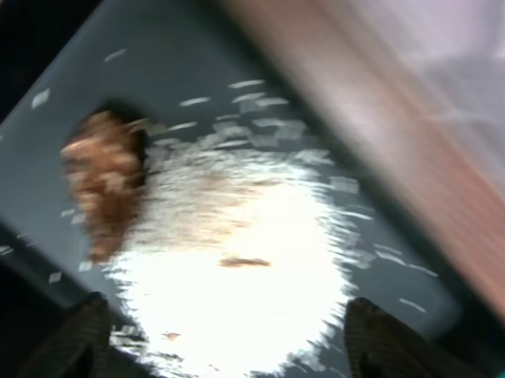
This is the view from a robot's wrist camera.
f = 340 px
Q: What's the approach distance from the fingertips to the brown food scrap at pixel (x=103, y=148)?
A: 7.5 cm
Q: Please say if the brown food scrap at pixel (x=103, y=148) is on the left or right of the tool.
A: Left
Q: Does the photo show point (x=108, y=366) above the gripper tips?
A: No
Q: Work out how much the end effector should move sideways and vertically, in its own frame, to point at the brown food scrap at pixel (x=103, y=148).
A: Left: 5.6 cm, up: 2.1 cm
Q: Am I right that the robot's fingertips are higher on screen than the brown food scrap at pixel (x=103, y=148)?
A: No
